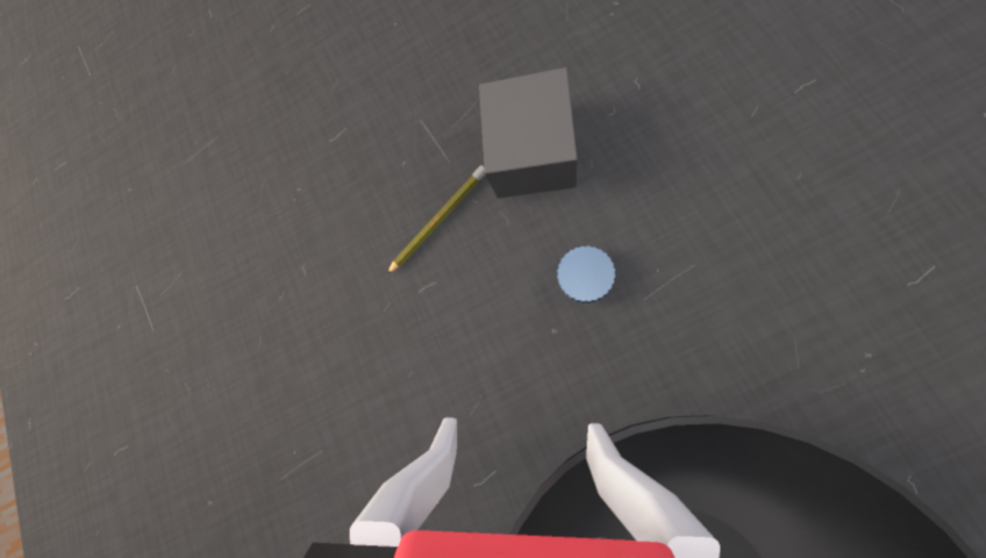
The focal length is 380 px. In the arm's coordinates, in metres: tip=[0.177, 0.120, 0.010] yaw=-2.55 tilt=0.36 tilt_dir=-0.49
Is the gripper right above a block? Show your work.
Block: at (528, 134)
Spot straight below the gripper: (536, 409)
Gap right in the image ~ -0.005 m
Gap up in the image ~ 0.160 m
Image right, in the arm's axes = (cos(yaw), sin(yaw)) = (cos(-2.55), sin(-2.55)) = (-0.830, -0.558)
Image up, in the arm's axes = (-sin(yaw), cos(yaw)) = (0.558, -0.830)
Move = gap right * image right + gap up * image up = -0.005 * (-0.830, -0.558) + 0.160 * (0.558, -0.830) = (0.093, -0.130) m
Target = tip + move = (0.177, 0.120) + (0.093, -0.130) = (0.270, -0.010) m
Distance to move = sqrt(0.093**2 + (-0.130)**2) = 0.160 m
Lined up (within 0.02 m)? 0.160 >= 0.02, so no
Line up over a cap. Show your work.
Cap: at (586, 274)
Spot straight below the gripper: (536, 409)
Gap right in the image ~ 0.029 m
Gap up in the image ~ 0.082 m
Image right, in the arm's axes = (cos(yaw), sin(yaw)) = (cos(-2.55), sin(-2.55)) = (-0.830, -0.558)
Image up, in the arm's axes = (-sin(yaw), cos(yaw)) = (0.558, -0.830)
Move = gap right * image right + gap up * image up = 0.029 * (-0.830, -0.558) + 0.082 * (0.558, -0.830) = (0.022, -0.084) m
Target = tip + move = (0.177, 0.120) + (0.022, -0.084) = (0.199, 0.036) m
Distance to move = sqrt(0.022**2 + (-0.084)**2) = 0.087 m
Lined up before the move (within 0.02 m)? 0.087 >= 0.02, so no
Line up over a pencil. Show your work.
Pencil: at (438, 217)
Spot straight below the gripper: (536, 409)
Gap right in the image ~ -0.069 m
Gap up in the image ~ 0.122 m
Image right, in the arm's axes = (cos(yaw), sin(yaw)) = (cos(-2.55), sin(-2.55)) = (-0.830, -0.558)
Image up, in the arm's axes = (-sin(yaw), cos(yaw)) = (0.558, -0.830)
Move = gap right * image right + gap up * image up = -0.069 * (-0.830, -0.558) + 0.122 * (0.558, -0.830) = (0.125, -0.063) m
Target = tip + move = (0.177, 0.120) + (0.125, -0.063) = (0.302, 0.057) m
Distance to move = sqrt(0.125**2 + (-0.063)**2) = 0.140 m
Lined up before the move (within 0.02 m)? 0.140 >= 0.02, so no
